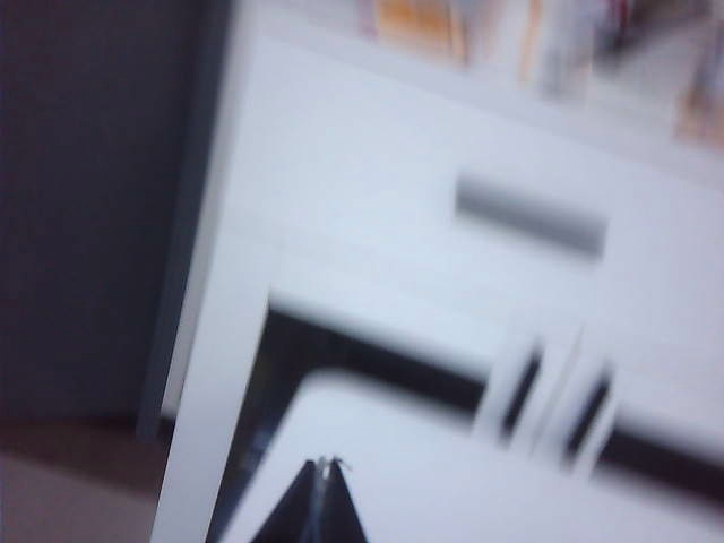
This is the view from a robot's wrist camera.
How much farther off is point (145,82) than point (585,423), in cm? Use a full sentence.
The depth offset of point (145,82) relative to point (585,423) is 44 cm.

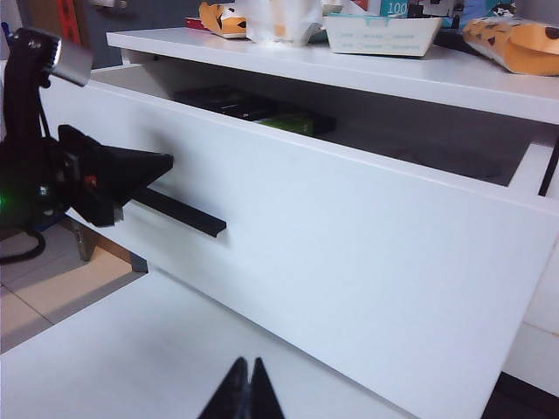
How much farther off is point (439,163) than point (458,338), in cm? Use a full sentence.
The depth offset of point (439,163) relative to point (458,338) is 25 cm.

